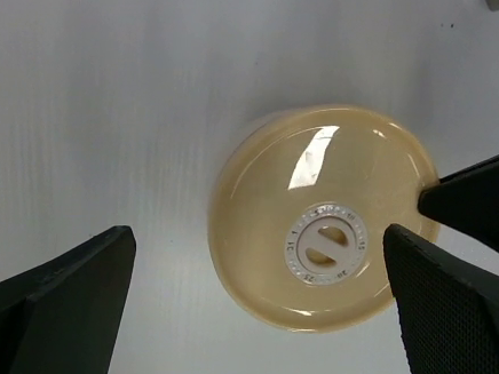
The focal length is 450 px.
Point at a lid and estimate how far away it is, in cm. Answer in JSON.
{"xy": [314, 154], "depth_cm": 20.3}
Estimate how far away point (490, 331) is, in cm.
8.0
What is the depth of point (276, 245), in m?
0.21
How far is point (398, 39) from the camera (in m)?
0.28
